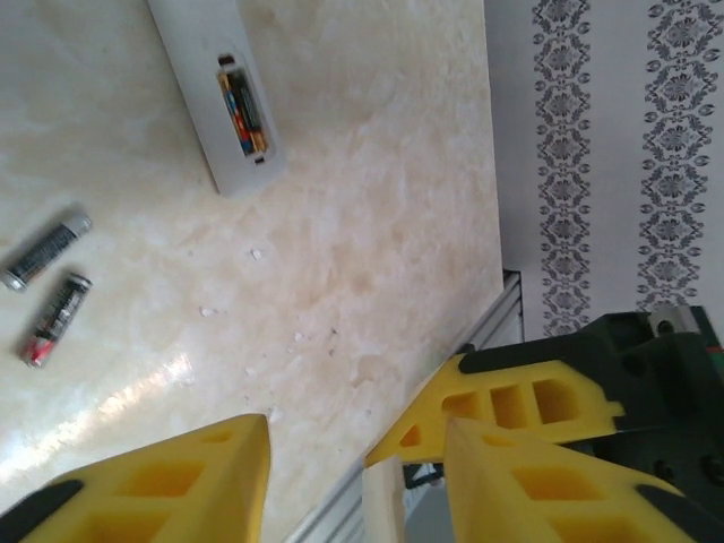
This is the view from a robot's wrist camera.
What's the z-distance of the grey-capped battery at <45, 252> from the camera? I need it in millimetres. Write numbers in words.
=> one hundred ninety millimetres
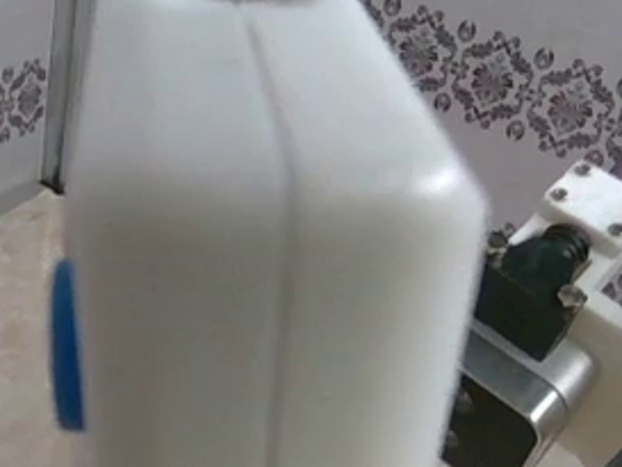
What's the z-distance of the remote control at <247, 354> from the camera? I need it in millimetres. Write numbers in words.
=> forty-one millimetres
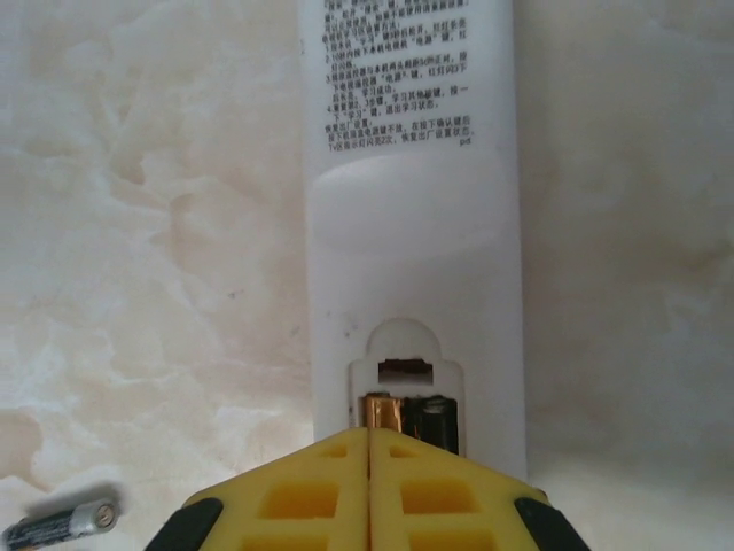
What's the z-distance of the spot at <200, 258> from the camera? I need it in millimetres. Write numbers in words.
=> one hundred thirty-two millimetres
